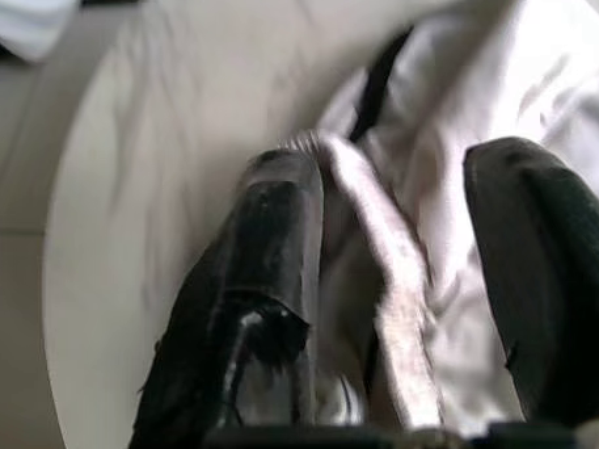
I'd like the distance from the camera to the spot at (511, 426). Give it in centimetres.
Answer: The spot at (511, 426) is at a depth of 6.0cm.
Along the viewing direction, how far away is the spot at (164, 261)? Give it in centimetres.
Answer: From the viewpoint of this photo, the spot at (164, 261) is 27.2cm away.
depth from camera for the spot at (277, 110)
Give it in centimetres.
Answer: In this image, the depth of the spot at (277, 110) is roughly 29.5cm.
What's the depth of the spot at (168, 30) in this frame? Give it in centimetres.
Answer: Seen from the camera, the spot at (168, 30) lies at a depth of 35.2cm.
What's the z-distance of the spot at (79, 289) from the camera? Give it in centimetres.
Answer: The picture puts the spot at (79, 289) at a depth of 28.0cm.
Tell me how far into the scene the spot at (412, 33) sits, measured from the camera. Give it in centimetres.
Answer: The spot at (412, 33) sits 28.3cm from the camera.
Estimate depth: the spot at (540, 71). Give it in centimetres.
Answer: In camera coordinates, the spot at (540, 71) has a depth of 23.2cm.
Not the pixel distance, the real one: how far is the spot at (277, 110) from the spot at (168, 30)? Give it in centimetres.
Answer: Going straight from the spot at (277, 110) to the spot at (168, 30) covers 11.5cm.
